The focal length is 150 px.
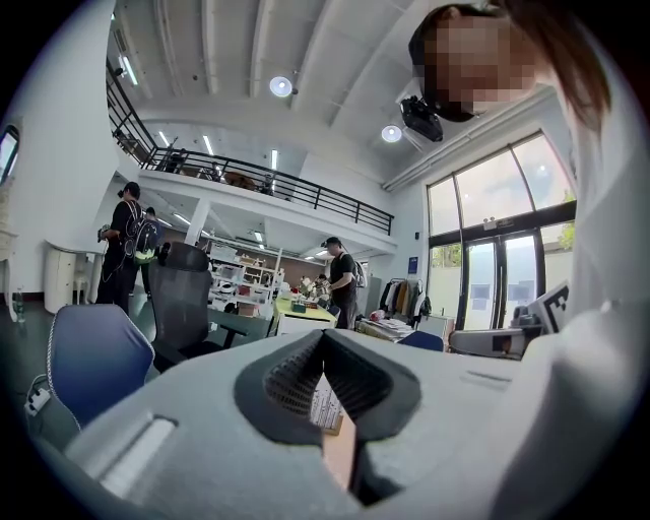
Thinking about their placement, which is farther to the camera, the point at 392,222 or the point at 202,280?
the point at 392,222

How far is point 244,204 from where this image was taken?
3.188 m

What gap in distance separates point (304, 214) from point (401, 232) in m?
2.995

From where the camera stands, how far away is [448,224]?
10.803 feet

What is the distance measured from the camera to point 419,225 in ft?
12.590

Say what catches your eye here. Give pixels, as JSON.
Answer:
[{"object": "card holder", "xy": [326, 404]}]

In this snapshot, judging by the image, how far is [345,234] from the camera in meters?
3.955

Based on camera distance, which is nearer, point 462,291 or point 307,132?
point 462,291

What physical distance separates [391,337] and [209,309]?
3.903 m

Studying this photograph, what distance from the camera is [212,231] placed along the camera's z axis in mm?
3050

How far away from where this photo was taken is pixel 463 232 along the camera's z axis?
9.233 ft

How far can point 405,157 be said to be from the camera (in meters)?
4.476

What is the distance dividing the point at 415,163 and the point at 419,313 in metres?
4.095

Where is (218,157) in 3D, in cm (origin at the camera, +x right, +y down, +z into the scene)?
(-279.0, -261.1, 319.3)

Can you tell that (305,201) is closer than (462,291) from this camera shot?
No

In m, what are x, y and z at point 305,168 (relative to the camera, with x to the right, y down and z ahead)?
(-0.570, -2.694, 4.303)

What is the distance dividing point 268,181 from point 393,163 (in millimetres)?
4474

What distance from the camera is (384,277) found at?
181.68 inches
